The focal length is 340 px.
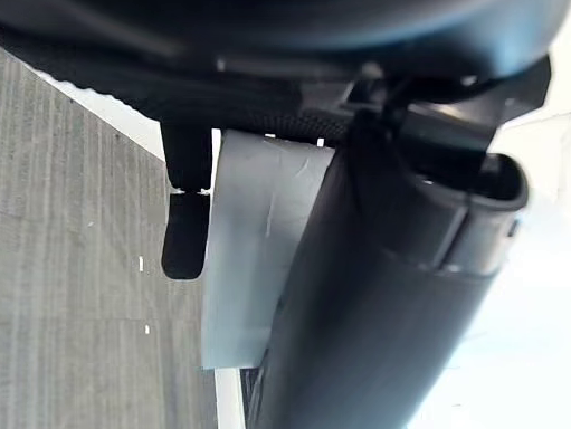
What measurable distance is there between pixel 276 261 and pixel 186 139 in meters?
0.060

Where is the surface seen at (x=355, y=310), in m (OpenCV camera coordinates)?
(0.012, 0.017, 0.059)

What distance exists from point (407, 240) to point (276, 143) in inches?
2.14

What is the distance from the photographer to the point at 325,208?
0.062 metres

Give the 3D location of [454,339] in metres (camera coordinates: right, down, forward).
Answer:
(0.031, 0.023, 0.062)

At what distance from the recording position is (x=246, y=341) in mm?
100

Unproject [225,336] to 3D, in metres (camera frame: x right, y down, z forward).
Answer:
(-0.018, 0.036, 0.100)

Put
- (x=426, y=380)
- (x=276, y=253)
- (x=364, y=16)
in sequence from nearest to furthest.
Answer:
(x=364, y=16) < (x=426, y=380) < (x=276, y=253)

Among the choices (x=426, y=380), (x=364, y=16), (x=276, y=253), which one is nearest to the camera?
(x=364, y=16)

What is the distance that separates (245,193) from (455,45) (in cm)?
6.2

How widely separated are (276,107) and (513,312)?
0.154 m

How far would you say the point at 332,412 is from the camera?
0.229 ft

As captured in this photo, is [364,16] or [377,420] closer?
[364,16]

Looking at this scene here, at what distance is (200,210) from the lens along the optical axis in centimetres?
14.6

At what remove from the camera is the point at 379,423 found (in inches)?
2.77

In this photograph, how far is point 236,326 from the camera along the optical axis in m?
0.099

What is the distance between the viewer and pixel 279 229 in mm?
93

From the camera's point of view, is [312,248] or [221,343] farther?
[221,343]

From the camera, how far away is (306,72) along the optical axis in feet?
0.162

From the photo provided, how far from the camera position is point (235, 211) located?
0.094m

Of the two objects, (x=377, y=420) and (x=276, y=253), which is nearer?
(x=377, y=420)

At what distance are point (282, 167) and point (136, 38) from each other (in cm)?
5.2
